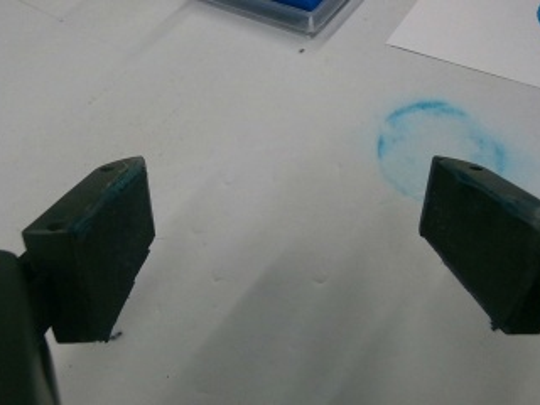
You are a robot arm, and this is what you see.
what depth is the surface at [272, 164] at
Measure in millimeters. 152
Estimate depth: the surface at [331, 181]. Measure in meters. 0.143
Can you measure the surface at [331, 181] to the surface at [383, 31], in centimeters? 9.1
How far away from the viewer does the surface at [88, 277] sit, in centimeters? 7.1
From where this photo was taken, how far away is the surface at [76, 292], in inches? 2.7
